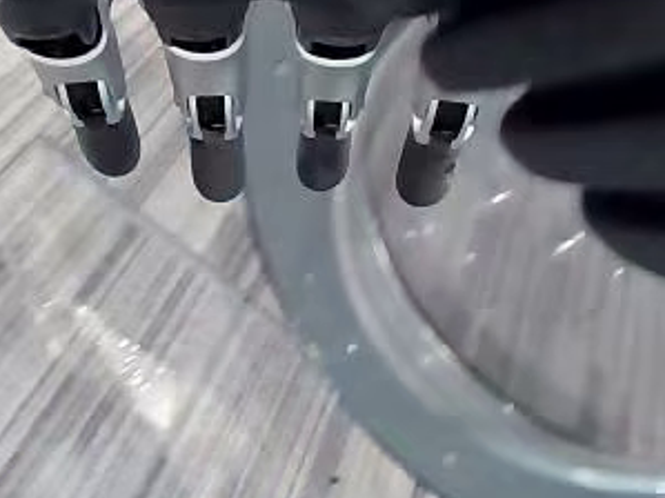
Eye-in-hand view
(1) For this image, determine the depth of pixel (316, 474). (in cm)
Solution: Close to 62.6cm.
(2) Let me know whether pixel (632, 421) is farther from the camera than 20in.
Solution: No
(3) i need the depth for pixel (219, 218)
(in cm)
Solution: About 67.6cm.
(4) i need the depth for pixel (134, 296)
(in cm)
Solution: It's roughly 59.0cm from the lens.
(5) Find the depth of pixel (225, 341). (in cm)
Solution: About 62.5cm.
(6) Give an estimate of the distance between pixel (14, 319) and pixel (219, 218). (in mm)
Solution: Roughly 219mm in a straight line.
